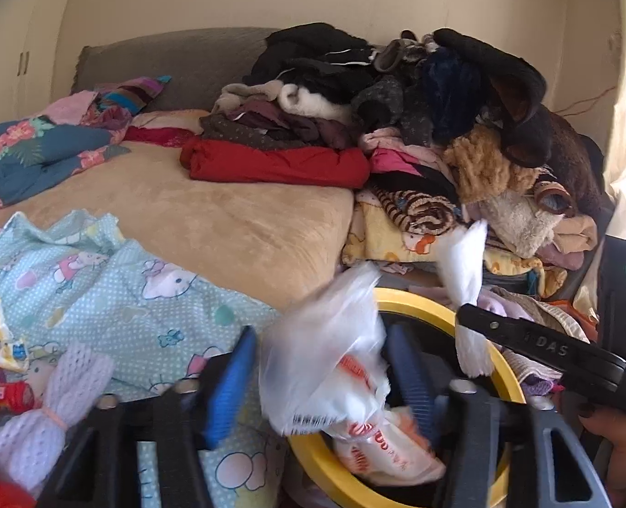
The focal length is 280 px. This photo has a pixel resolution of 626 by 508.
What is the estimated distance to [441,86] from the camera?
62.4 cm

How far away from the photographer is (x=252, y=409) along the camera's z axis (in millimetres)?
213

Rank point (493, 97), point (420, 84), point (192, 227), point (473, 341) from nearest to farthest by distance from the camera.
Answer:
1. point (473, 341)
2. point (192, 227)
3. point (493, 97)
4. point (420, 84)

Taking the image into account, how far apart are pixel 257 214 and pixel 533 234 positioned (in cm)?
69.5

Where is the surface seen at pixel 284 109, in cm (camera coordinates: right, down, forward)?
(-8.9, -44.0, 77.9)

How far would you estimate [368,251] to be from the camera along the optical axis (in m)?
0.761

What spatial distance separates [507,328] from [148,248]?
17.84 inches

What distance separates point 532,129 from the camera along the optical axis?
475mm

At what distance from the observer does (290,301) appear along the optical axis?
14.58 inches

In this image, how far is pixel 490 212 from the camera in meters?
0.679

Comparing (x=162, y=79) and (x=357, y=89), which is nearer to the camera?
(x=357, y=89)

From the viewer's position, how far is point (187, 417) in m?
0.061

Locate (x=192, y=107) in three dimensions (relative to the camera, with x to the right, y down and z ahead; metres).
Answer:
(-0.620, -0.762, 1.223)

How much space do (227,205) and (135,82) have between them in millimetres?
1270

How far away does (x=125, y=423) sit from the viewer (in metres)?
0.057

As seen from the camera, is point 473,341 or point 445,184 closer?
point 473,341

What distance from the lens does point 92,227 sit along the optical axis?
0.328 metres

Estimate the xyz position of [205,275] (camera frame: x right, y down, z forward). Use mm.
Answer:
(-143, 27, 356)

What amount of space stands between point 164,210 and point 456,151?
2.332 feet

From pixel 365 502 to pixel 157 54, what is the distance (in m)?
1.904

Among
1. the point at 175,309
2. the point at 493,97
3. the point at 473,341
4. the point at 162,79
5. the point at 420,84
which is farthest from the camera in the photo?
the point at 162,79

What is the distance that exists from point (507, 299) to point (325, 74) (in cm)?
83.5
